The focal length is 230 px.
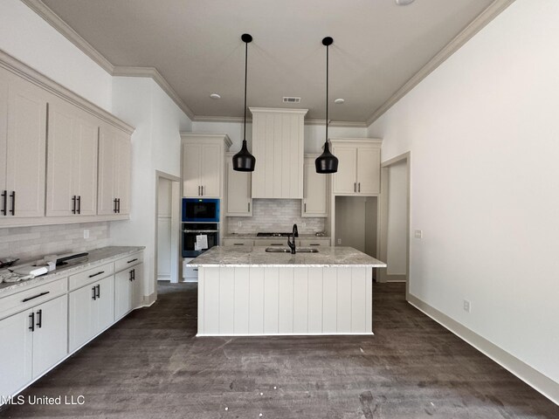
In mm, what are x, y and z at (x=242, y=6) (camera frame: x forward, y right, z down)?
(2250, -361, -1973)

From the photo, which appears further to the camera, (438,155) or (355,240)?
(355,240)

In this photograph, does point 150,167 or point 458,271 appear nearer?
point 458,271

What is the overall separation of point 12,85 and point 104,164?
43.7 inches

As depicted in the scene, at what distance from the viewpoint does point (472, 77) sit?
2.49 meters

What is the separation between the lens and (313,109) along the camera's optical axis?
4.61m

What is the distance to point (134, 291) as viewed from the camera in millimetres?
3158

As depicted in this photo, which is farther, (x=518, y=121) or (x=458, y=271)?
(x=458, y=271)

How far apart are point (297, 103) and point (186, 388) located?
4.37 metres

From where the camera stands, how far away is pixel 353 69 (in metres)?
3.29

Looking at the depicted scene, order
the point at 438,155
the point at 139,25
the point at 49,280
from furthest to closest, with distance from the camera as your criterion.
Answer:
1. the point at 438,155
2. the point at 139,25
3. the point at 49,280

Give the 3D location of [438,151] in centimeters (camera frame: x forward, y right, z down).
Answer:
(298, 205, -75)

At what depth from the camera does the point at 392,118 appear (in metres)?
4.13

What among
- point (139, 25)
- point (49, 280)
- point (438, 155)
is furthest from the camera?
point (438, 155)

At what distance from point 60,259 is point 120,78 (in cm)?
263

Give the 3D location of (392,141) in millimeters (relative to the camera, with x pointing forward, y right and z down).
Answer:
(4141, 2022, -1210)

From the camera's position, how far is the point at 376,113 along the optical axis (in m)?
4.66

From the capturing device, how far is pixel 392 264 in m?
4.59

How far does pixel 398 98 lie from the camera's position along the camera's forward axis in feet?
12.8

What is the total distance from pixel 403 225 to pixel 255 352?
3671mm

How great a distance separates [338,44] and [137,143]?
301cm

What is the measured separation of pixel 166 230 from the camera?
461 centimetres

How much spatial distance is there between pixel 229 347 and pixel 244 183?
3.08 meters
